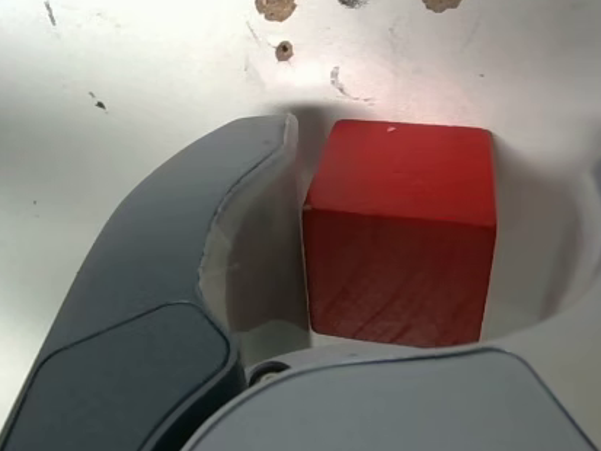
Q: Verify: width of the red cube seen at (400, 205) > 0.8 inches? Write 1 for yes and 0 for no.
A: 1
